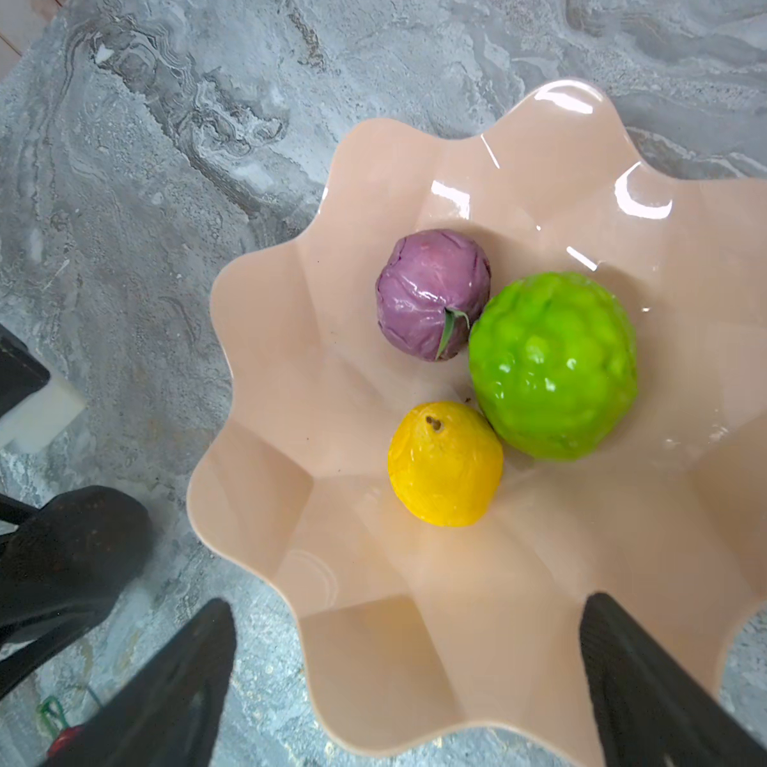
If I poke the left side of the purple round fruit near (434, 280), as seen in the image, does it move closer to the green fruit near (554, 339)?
Yes.
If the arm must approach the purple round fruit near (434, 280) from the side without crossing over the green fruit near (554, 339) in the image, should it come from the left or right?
Left.
